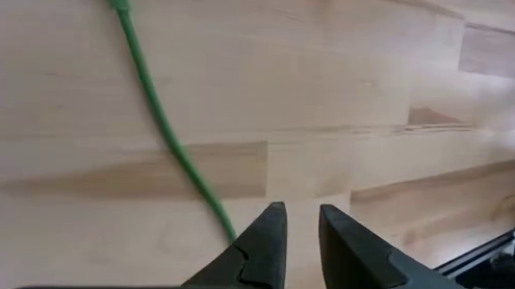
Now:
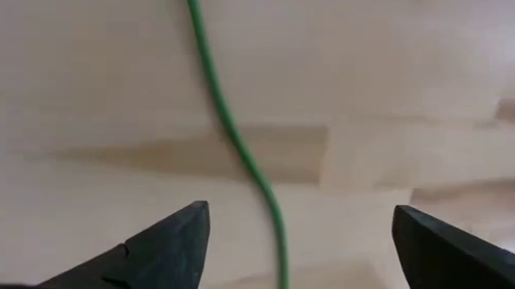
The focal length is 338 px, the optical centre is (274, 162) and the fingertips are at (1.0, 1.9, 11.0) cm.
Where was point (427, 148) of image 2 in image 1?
[355, 154]
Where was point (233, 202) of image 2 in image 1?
[187, 221]
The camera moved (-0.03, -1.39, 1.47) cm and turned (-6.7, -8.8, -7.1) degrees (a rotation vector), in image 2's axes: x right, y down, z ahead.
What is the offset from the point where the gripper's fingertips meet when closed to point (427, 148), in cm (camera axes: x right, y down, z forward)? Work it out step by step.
Same point in image 1: (355, 154)
Lens distortion: small
Corrected for the turn = (355, 154) rotated by (6.7, 8.8, 7.1) degrees = (416, 127)
Parallax in y = 127 - 148 = -21 px
Pixels from centre = 127 - 162 = -35 px
Depth = (focal length * move down - pixels from centre * move ahead) / parallax = (338 * (-1.39) - (-35) * 1.47) / (-21) = (-469.82 - (-51.45)) / (-21) = -418.37 / (-21) = 19.9 cm
Right of the camera = (x - centre x) * depth / focal length = (427 - 274) * 19.9 / 338 = 9.0 cm
Down from the camera = (y - centre y) * depth / focal length = (148 - 162) * 19.9 / 338 = -0.8 cm
Offset = (right, down, depth) - fingertips = (9.0, -0.8, 19.9) - (1.0, 1.9, 11.0) = (8.0, -2.7, 8.9) cm
Is that point where the fingertips would close? no
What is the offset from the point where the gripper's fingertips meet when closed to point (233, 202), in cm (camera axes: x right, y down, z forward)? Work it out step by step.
Same point in image 1: (187, 221)
Lens distortion: small
Corrected for the turn = (187, 221) rotated by (6.7, 8.8, 7.1) degrees = (237, 172)
Parallax in y = 172 - 202 = -30 px
Pixels from centre = 172 - 162 = 10 px
Depth = (focal length * move down - pixels from centre * move ahead) / parallax = (338 * (-1.39) - 10 * 1.47) / (-30) = (-469.82 - 14.7) / (-30) = -484.52 / (-30) = 16.2 cm
Right of the camera = (x - centre x) * depth / focal length = (233 - 274) * 16.2 / 338 = -2.0 cm
Down from the camera = (y - centre y) * depth / focal length = (202 - 162) * 16.2 / 338 = 1.9 cm
Offset = (right, down, depth) - fingertips = (-2.0, 1.9, 16.2) - (1.0, 1.9, 11.0) = (-3.0, 0.0, 5.2) cm
Is that point where the fingertips would close? no
